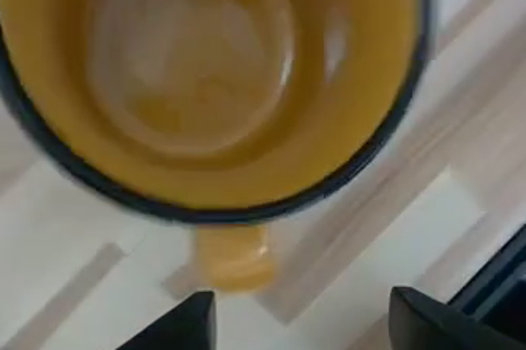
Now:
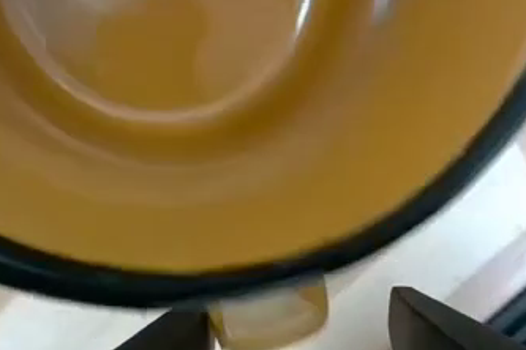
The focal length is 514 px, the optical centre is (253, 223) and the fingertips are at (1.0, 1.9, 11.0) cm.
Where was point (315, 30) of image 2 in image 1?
[293, 86]
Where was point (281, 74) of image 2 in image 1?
[272, 116]
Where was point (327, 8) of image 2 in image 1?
[300, 72]
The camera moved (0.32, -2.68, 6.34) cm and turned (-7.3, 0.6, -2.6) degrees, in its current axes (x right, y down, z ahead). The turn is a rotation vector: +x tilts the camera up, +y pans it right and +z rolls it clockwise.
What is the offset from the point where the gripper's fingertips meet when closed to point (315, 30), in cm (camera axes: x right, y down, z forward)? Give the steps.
Same point in image 1: (293, 86)
Lens distortion: small, but the parallax is too slight for a reliable depth
Depth ≈ 14.0 cm
Right of the camera = (x - centre x) × depth / focal length = (315 - 253) × 14.0 / 514 = 1.7 cm
Down from the camera = (y - centre y) × depth / focal length = (30 - 223) × 14.0 / 514 = -5.3 cm
Offset = (right, down, depth) - fingertips = (1.7, -5.3, 14.0) - (1.0, 1.9, 11.0) = (0.7, -7.2, 3.0) cm
If I closed now, would that point be between the fingertips? no
